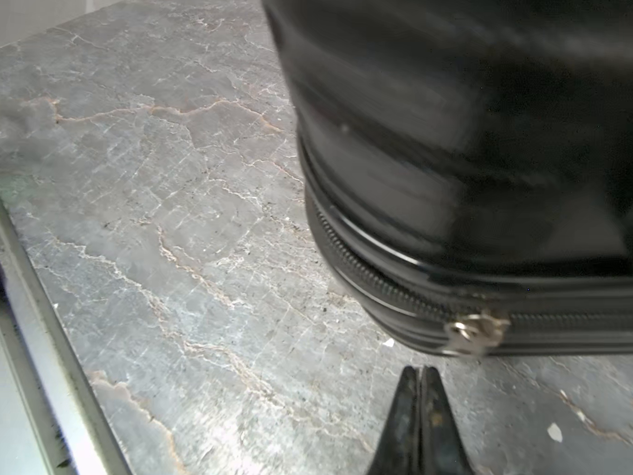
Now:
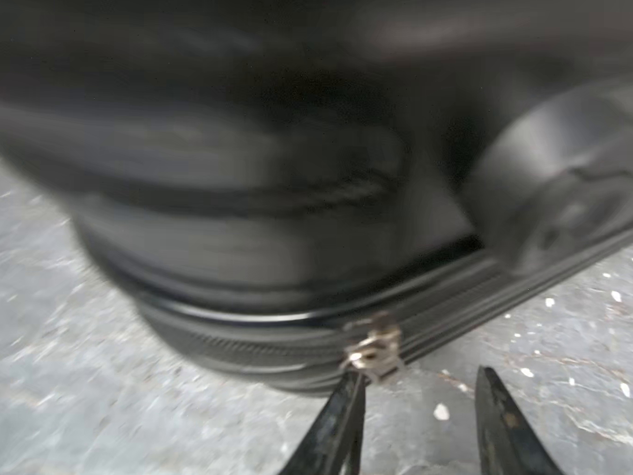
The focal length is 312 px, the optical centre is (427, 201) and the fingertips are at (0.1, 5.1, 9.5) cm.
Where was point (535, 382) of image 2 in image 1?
out of view
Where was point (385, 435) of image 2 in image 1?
[495, 433]
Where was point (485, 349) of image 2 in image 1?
[610, 384]
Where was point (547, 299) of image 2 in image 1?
out of view
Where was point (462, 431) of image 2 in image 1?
[576, 460]
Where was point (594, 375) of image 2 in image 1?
out of view
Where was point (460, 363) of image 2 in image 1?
[580, 389]
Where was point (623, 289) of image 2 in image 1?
out of view
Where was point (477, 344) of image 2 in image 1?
[602, 376]
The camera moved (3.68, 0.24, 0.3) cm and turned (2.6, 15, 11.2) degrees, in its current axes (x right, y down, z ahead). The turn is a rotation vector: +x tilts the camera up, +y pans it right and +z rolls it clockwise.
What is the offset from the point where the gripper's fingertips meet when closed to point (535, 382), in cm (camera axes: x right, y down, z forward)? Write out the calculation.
Same point in image 1: out of view, so can't triangulate
Estimated depth ≈ 18.3 cm
Right of the camera ≈ 6.3 cm
Down from the camera ≈ 9.9 cm
Offset = (right, down, depth) - fingertips = (6.3, 9.9, 18.3) - (0.1, 5.1, 9.5) = (6.2, 4.8, 8.8) cm
Between the fingers? no
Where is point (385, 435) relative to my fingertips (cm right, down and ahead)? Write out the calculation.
Same point in image 1: (495, 433)
Lens distortion: small
With the camera's turn undone = (495, 433) rotated by (-2.6, -15, -11.2) degrees = (458, 436)
Parallax in x = 458 - 385 = 73 px
Pixels from centre = 458 - 427 = 31 px
Depth = (focal length × move right - pixels from centre × move ahead) / parallax = (312 × 3.68 - 31 × 0.3) / 73 = (1148.16 - 9.3) / 73 = 1138.86 / 73 = 15.6 cm
Right of the camera ≈ -2.1 cm
Down from the camera ≈ 10.9 cm
Offset = (right, down, depth) - fingertips = (-2.1, 10.9, 15.6) - (0.1, 5.1, 9.5) = (-2.2, 5.8, 6.1) cm
Between the fingers? no
